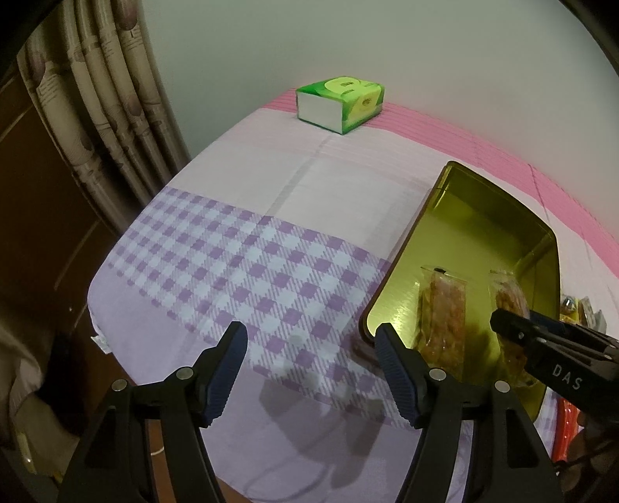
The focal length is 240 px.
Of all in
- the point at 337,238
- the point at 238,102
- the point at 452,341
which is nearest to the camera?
the point at 452,341

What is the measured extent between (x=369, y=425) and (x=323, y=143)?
34.1 cm

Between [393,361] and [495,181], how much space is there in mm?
377

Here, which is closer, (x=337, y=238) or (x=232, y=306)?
(x=232, y=306)

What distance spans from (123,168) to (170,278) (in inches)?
27.74

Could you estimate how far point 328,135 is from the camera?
13.37 inches

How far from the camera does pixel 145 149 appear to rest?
2.207 ft

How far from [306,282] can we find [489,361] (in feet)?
0.622

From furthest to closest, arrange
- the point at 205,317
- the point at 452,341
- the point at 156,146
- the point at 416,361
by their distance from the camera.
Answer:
the point at 156,146, the point at 205,317, the point at 452,341, the point at 416,361

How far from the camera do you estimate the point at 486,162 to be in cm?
32.2

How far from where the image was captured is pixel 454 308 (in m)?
0.169

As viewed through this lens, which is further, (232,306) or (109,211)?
(109,211)

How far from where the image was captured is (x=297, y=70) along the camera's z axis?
44.8cm

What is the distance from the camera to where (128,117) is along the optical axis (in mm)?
545

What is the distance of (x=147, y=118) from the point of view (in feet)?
2.054

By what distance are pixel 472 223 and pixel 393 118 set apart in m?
0.258

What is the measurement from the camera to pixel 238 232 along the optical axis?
0.781 ft

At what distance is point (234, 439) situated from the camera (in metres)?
0.136

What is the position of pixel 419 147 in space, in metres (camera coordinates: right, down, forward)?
(0.175, -0.169, 0.330)

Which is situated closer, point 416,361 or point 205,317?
point 416,361

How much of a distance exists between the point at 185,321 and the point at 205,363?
13.5 cm

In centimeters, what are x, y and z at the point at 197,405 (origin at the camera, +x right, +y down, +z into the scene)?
(-3.6, 4.9, 5.9)

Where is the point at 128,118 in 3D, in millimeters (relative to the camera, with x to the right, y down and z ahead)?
(-606, -457, 547)
